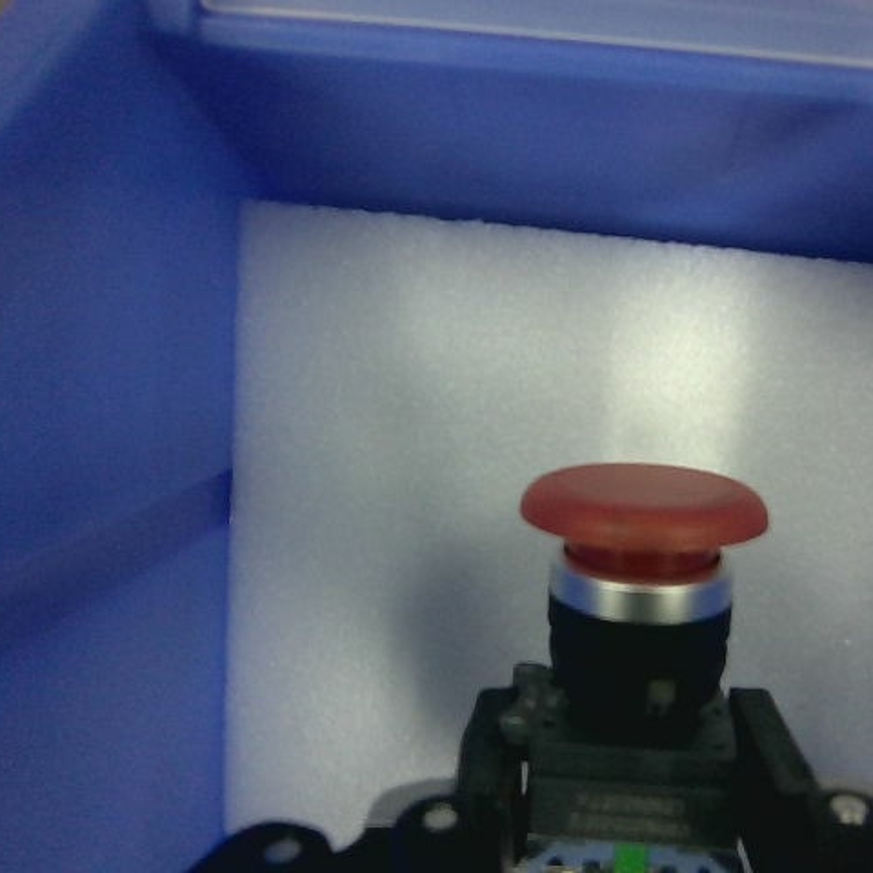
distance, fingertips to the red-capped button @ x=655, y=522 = 5.4 centimetres.
